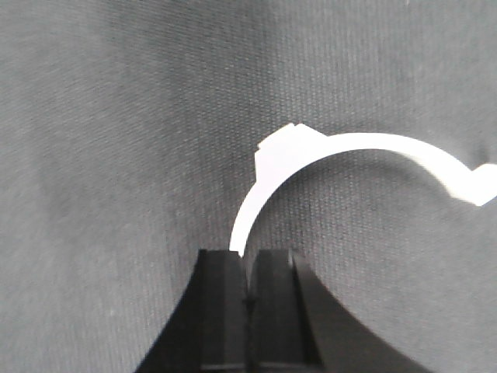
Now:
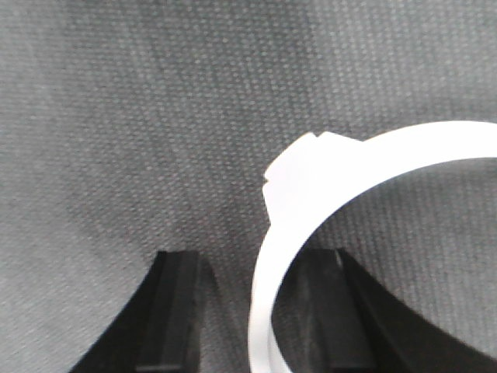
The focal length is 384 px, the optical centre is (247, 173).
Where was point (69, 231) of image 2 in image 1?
[110, 168]
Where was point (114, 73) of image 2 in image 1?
[171, 65]
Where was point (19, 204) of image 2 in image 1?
[79, 142]
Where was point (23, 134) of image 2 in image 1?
[97, 94]
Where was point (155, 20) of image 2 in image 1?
[205, 38]
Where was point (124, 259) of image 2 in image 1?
[145, 195]
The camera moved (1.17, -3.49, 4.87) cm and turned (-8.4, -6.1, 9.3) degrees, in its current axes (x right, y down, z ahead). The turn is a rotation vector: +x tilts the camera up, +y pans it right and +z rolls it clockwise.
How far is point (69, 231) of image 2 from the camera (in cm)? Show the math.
Match in image 1: (110, 168)
Lens distortion: small
With the camera's turn undone = (110, 168) rotated by (8.4, 6.1, -9.3) degrees = (150, 131)
Parallax in y = 131 - 231 = -100 px
Pixels from centre = 131 - 173 = -42 px
Depth = (focal length * move down - pixels from centre * move ahead) / parallax = (384 * (-3.49) - (-42) * 4.87) / (-100) = (-1340.16 - (-204.54)) / (-100) = -1135.62 / (-100) = 11.4 cm
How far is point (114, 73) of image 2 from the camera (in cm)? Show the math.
Match in image 1: (171, 65)
Lens distortion: small
With the camera's turn undone = (171, 65) rotated by (8.4, 6.1, -9.3) degrees = (188, 15)
Parallax in x = 188 - 114 = 74 px
Pixels from centre = 188 - 247 = -59 px
Depth = (focal length * move right - pixels from centre * move ahead) / parallax = (384 * 1.17 - (-59) * 4.87) / 74 = (449.28 - (-287.33)) / 74 = 736.61 / 74 = 10.0 cm
